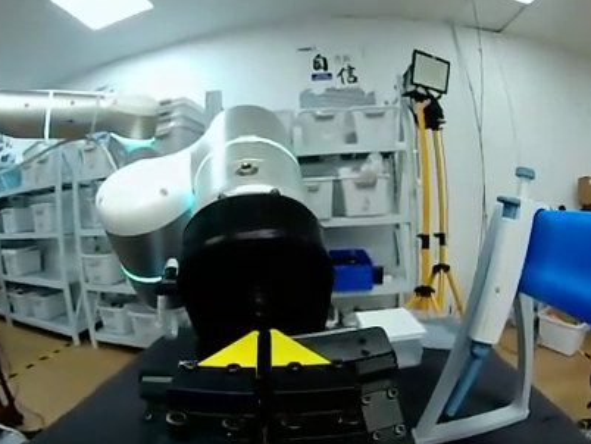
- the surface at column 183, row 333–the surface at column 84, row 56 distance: 297.3 cm
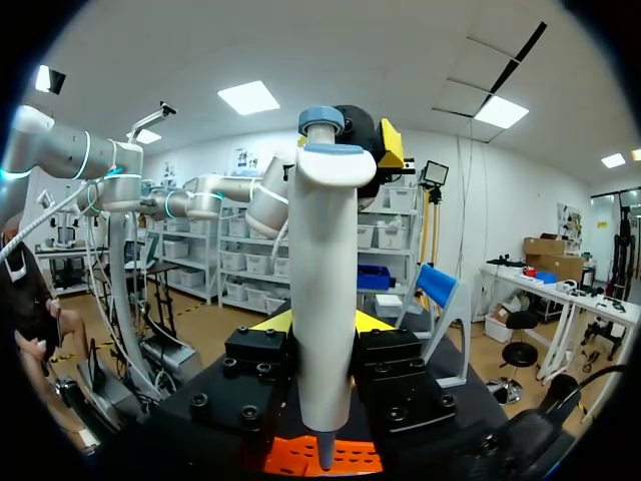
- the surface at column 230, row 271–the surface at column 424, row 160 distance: 292.3 cm
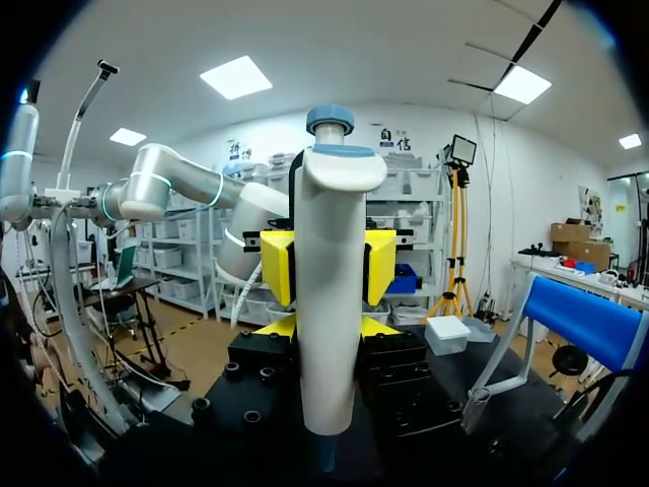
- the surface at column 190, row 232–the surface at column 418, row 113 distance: 309.7 cm
